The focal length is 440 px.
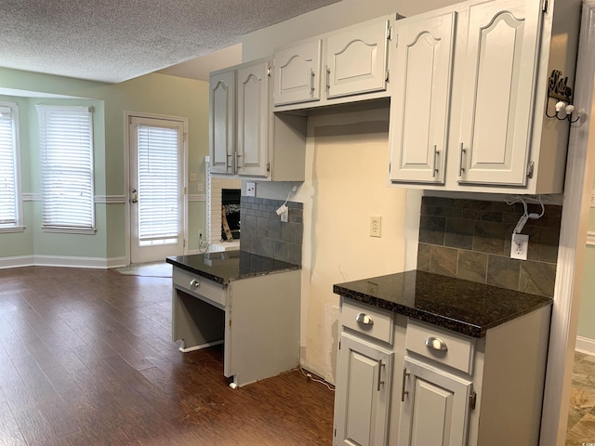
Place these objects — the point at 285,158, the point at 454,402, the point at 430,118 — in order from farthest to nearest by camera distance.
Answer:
the point at 285,158 > the point at 430,118 > the point at 454,402

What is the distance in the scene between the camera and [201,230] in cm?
691

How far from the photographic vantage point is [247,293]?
278 centimetres

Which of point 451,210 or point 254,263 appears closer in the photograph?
point 451,210

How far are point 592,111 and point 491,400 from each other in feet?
3.95

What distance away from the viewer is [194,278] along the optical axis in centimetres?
298

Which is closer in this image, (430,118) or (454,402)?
(454,402)

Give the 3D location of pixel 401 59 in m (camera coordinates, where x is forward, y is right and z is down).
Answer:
(2.00, 0.47, -0.75)

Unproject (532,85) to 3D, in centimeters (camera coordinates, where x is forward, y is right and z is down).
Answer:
(160, 86, -50)

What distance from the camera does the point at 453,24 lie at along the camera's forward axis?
5.93 ft

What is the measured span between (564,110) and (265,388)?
7.47ft

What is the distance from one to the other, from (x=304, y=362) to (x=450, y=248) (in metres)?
1.45

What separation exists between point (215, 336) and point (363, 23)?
2.57m

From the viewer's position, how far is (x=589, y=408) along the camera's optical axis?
2758mm

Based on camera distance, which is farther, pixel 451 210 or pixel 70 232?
pixel 70 232

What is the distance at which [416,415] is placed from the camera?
1749 mm

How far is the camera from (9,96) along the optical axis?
224 inches

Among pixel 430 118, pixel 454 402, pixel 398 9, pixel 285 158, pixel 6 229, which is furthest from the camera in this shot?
pixel 6 229

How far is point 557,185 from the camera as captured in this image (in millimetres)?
1774

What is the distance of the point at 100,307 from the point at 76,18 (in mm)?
2683

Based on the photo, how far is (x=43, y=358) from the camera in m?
3.21

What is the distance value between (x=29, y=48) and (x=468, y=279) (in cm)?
434

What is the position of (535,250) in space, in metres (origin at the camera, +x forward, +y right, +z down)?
(1.92, 1.04, 0.12)
